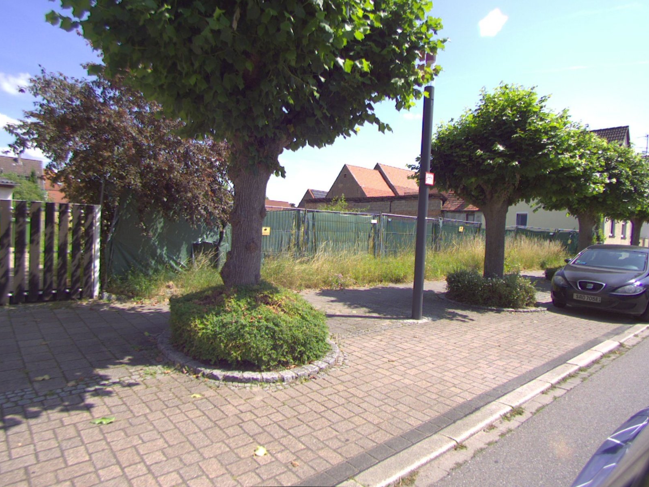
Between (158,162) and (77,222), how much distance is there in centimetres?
181

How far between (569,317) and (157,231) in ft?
26.9

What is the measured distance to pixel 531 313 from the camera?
8.17 meters

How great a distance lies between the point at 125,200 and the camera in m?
7.15

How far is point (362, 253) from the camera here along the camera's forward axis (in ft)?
40.2

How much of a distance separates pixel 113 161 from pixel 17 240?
1907 mm

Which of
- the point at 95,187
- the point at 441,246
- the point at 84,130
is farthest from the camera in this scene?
the point at 441,246

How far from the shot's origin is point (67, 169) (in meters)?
5.81

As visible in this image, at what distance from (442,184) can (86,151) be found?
24.1 feet

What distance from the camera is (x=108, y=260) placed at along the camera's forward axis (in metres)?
6.91

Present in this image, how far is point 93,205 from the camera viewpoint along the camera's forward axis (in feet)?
21.3

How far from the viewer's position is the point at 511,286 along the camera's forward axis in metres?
8.69

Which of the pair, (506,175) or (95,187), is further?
(506,175)

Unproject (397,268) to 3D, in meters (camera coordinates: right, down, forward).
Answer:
(2.10, 0.71, 11.83)

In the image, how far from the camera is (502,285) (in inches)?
338

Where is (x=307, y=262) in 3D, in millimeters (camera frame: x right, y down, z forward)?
(-439, 465, 10111)

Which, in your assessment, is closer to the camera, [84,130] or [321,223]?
[84,130]

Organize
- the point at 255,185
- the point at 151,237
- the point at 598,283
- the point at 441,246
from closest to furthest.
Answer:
the point at 255,185 → the point at 151,237 → the point at 598,283 → the point at 441,246

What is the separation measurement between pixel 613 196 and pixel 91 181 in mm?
14190

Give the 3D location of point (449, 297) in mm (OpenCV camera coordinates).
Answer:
(2776, 1168, 9243)

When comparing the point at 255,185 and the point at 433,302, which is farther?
the point at 433,302

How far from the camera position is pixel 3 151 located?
20.2 ft

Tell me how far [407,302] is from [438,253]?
857cm
